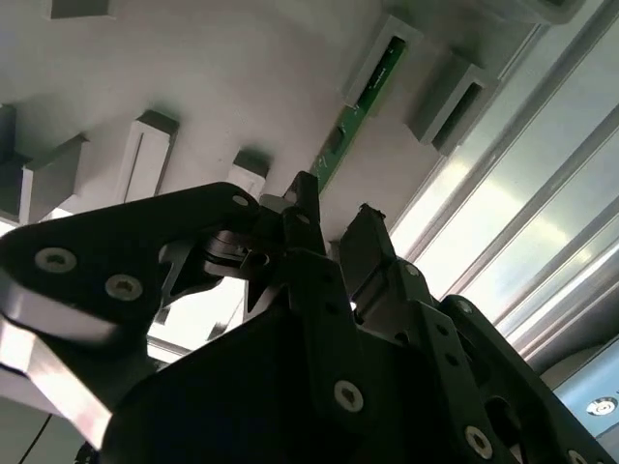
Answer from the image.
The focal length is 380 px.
Find the depth of the spot at 128,81. Round it. Answer: approximately 17 cm
the depth at the spot at 570,46? Round it. Answer: approximately 17 cm
If I'm looking through this camera, how far away is the spot at 63,119? Round it. Answer: approximately 18 cm
What's the camera's distance to the spot at 51,55? Round it. Answer: approximately 17 cm
Depth of the spot at 426,354 from the viewer? Round it. Answer: approximately 9 cm
